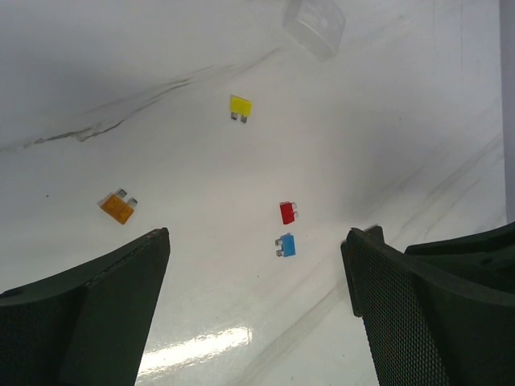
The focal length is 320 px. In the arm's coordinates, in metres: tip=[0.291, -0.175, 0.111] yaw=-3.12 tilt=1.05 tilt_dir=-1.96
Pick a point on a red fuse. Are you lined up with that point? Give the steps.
Red fuse: pixel (288, 212)
Going straight down, the gripper lands at: (169, 223)
Error right in the image ≈ 0.113 m
Error up in the image ≈ 0.007 m
Image right, in the arm's axes = (cos(yaw), sin(yaw)) = (cos(-3.12), sin(-3.12)) = (-1.000, -0.022)
Image up, in the arm's axes = (-sin(yaw), cos(yaw)) = (0.022, -1.000)
Move = error right * image right + error up * image up = 0.113 * (-1.000, -0.022) + 0.007 * (0.022, -1.000) = (-0.113, -0.009) m
New position = tip + move = (0.291, -0.175) + (-0.113, -0.009) = (0.178, -0.184) m
Length of the move = sqrt((-0.113)^2 + (-0.009)^2) = 0.113 m
Lined up (within 0.02 m)? 0.113 >= 0.02, so no
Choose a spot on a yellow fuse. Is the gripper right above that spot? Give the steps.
Yellow fuse: pixel (240, 106)
Going straight down, the gripper lands at: (169, 223)
Error right in the image ≈ 0.061 m
Error up in the image ≈ 0.099 m
Image right, in the arm's axes = (cos(yaw), sin(yaw)) = (cos(-3.12), sin(-3.12)) = (-1.000, -0.022)
Image up, in the arm's axes = (-sin(yaw), cos(yaw)) = (0.022, -1.000)
Move = error right * image right + error up * image up = 0.061 * (-1.000, -0.022) + 0.099 * (0.022, -1.000) = (-0.059, -0.100) m
New position = tip + move = (0.291, -0.175) + (-0.059, -0.100) = (0.232, -0.275) m
Length of the move = sqrt((-0.059)^2 + (-0.100)^2) = 0.116 m
Lined up (within 0.02 m)? 0.116 >= 0.02, so no
